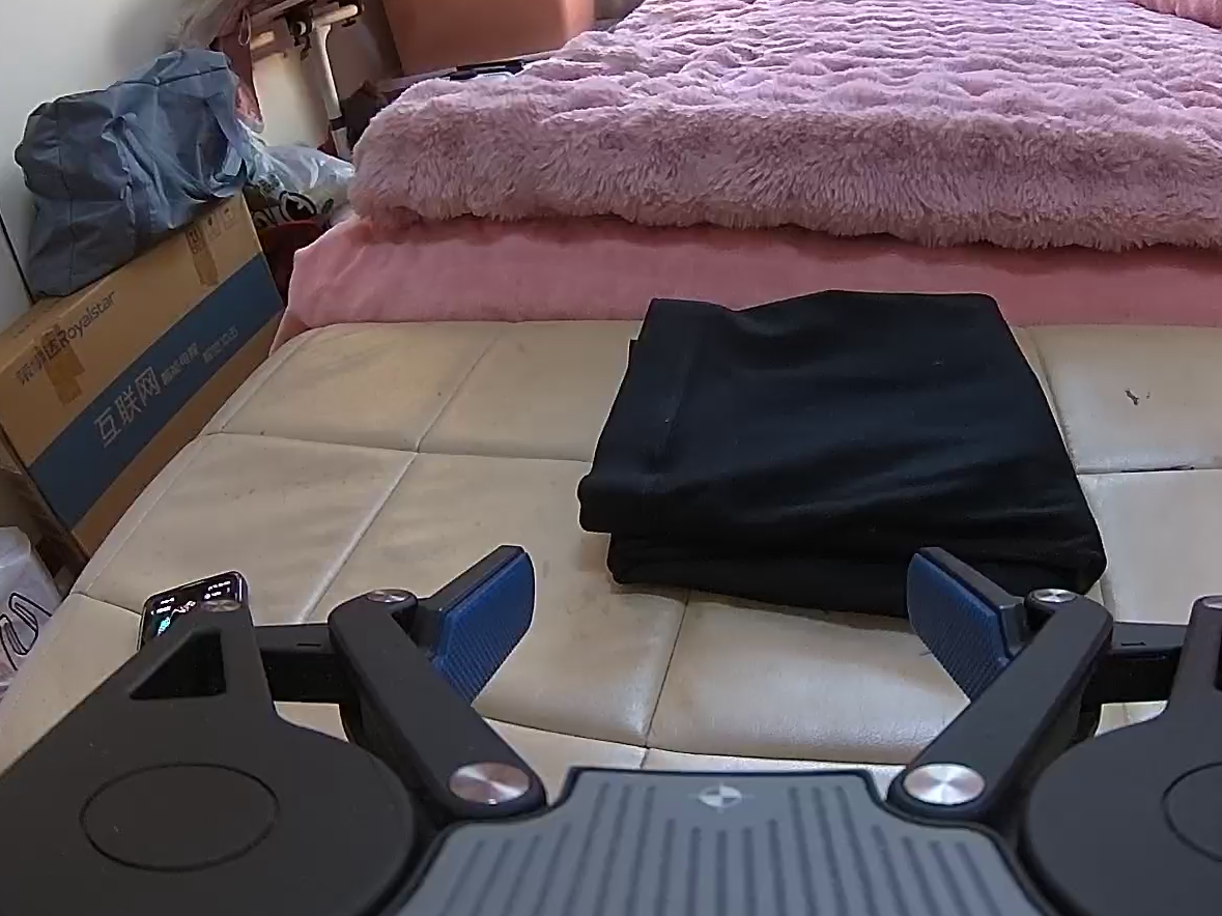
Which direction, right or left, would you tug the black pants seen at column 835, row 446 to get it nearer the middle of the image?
left
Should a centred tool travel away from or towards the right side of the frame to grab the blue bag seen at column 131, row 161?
away from
